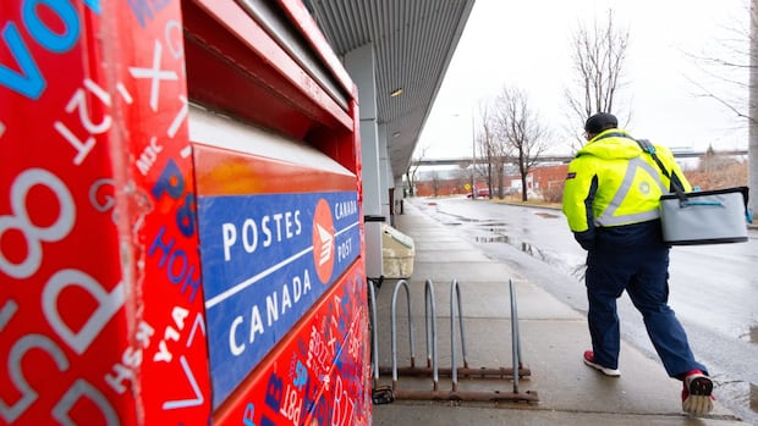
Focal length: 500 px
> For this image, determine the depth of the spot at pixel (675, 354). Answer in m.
It's 2.742 m away.
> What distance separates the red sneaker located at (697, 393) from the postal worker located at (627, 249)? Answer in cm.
Straight line: 83.8 cm.
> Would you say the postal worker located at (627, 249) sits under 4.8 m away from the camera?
yes
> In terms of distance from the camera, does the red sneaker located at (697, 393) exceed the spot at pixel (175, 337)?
yes
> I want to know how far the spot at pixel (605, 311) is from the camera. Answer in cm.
The spot at pixel (605, 311) sits about 301.6 cm away.
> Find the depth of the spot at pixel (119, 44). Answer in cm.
Roughly 88.9 cm.
